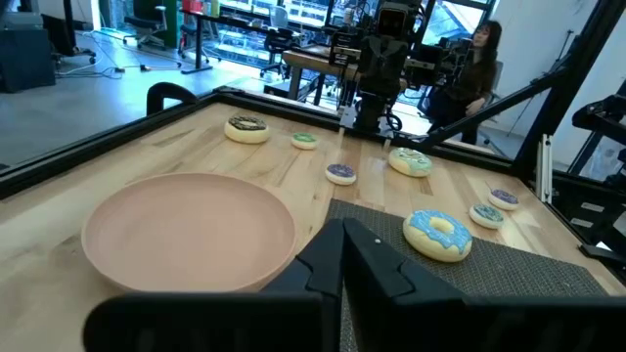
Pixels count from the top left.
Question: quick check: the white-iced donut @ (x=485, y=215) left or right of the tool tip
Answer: Right

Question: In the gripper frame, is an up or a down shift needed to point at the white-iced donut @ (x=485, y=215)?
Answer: Down

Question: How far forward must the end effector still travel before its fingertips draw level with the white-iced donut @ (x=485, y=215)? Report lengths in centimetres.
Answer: 33.3 centimeters

